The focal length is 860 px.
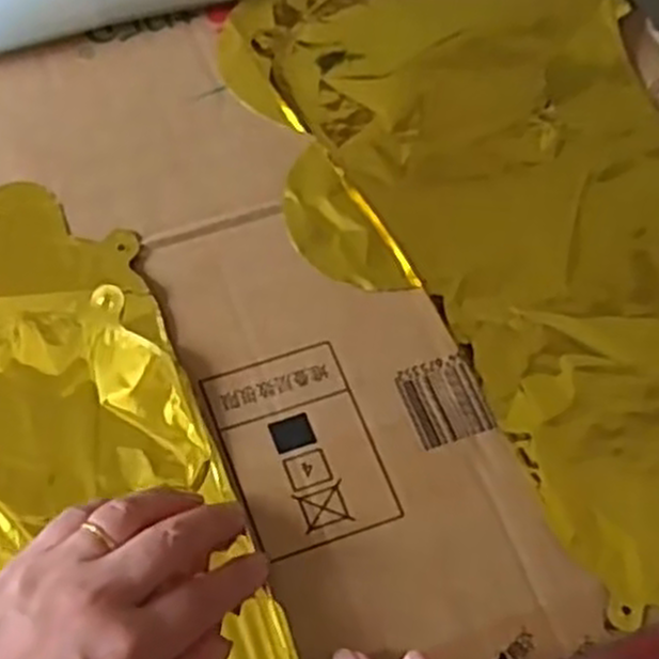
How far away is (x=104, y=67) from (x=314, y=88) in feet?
0.375

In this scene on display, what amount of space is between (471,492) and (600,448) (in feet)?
0.213

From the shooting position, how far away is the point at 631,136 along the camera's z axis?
0.485 m

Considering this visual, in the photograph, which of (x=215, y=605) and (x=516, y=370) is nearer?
(x=215, y=605)

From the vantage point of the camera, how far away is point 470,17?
1.694ft

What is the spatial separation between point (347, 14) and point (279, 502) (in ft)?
0.930

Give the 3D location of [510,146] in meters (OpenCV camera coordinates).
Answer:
(0.087, -0.088, 0.465)

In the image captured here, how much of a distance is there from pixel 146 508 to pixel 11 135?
9.07 inches

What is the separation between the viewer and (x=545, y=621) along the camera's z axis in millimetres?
368

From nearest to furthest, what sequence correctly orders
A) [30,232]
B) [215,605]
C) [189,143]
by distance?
1. [215,605]
2. [30,232]
3. [189,143]

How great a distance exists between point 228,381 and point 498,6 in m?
0.272

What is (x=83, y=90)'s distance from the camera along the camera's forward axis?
1.545 ft

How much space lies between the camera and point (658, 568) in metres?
0.389

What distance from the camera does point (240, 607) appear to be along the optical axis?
0.353 meters

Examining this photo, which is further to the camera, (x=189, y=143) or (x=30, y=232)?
(x=189, y=143)

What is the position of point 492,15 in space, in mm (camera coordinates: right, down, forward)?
(85, -167, 519)

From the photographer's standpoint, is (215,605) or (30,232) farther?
(30,232)

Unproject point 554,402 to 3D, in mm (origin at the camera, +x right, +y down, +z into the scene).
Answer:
(102, 36, 413)

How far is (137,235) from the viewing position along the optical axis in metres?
0.425

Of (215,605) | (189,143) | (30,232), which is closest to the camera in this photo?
(215,605)

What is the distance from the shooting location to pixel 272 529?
36.7 centimetres

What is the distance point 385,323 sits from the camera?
0.423 meters

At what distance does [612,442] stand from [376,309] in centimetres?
12.4
